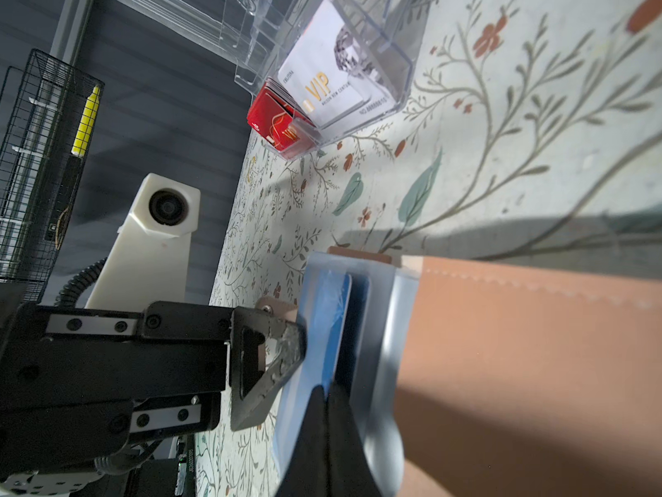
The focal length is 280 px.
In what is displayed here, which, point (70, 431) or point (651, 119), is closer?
point (651, 119)

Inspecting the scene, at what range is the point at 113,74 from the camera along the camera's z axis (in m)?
0.583

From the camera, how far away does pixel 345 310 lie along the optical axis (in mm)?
104

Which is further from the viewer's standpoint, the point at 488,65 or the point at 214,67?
the point at 214,67

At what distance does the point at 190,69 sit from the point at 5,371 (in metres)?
0.716

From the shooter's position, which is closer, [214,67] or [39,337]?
[39,337]

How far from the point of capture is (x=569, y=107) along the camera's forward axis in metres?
0.076

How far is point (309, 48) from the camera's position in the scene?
15.4 centimetres

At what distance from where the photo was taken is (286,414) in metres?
0.127

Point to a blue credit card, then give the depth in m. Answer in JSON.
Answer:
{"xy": [329, 318], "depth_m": 0.113}

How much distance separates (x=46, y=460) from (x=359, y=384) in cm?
13.0

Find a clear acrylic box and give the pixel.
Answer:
(346, 73)

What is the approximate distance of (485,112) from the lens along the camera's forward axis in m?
0.099

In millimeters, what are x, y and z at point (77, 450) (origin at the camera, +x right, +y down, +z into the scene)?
(-108, 80, 119)

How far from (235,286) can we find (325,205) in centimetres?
28.7

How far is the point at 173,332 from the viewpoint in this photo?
0.160 m

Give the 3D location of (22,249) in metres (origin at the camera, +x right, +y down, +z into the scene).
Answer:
(-0.589, 0.002, 0.527)

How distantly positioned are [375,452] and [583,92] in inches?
4.64

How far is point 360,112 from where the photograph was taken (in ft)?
0.543
